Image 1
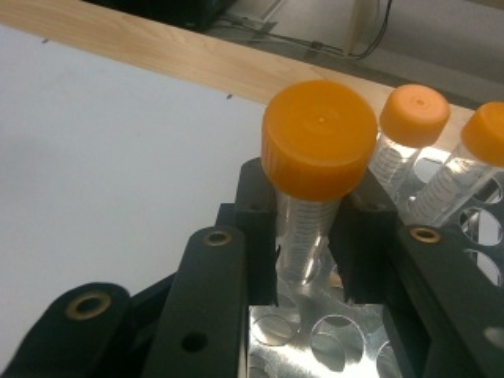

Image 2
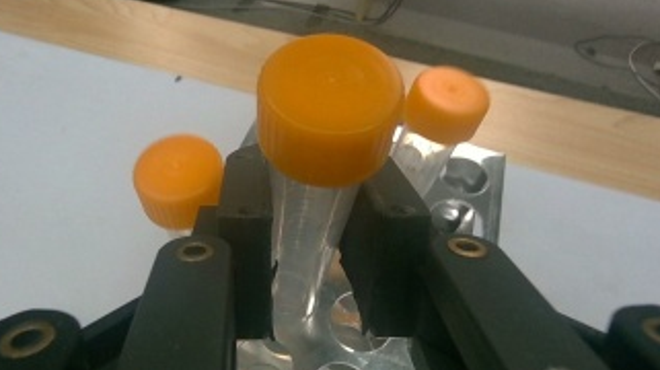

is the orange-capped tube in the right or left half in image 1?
right
